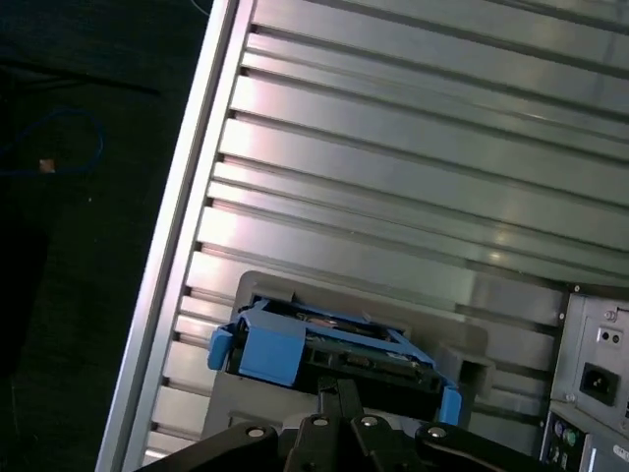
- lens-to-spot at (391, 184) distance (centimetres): 33.9
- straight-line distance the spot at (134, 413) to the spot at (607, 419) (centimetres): 37.3
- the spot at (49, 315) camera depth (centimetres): 112.2
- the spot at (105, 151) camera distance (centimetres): 114.9
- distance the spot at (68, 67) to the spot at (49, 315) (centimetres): 74.3
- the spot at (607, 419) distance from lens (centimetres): 28.0
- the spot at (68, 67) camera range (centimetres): 116.2
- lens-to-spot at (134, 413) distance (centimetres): 33.2
